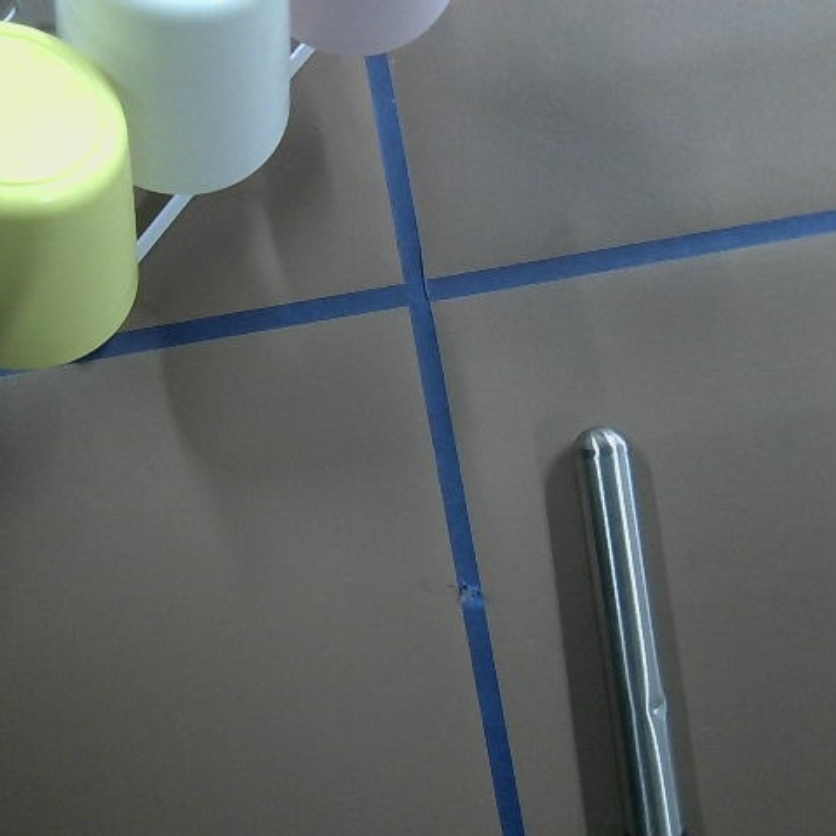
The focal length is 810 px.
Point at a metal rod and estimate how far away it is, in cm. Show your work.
Position in the image: (603, 451)
Edges: (610, 636), (653, 630)
Size in pixels = √((653 − 610)² + (636 − 630)²) = 43 px
True size ≈ 1.8 cm
Depth = focal length × true size ÷ size in pixels = 810 × 1.8 ÷ 43 = 33.9 cm
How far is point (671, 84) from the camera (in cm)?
35.4
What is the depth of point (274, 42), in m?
0.23
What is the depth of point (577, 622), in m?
0.35
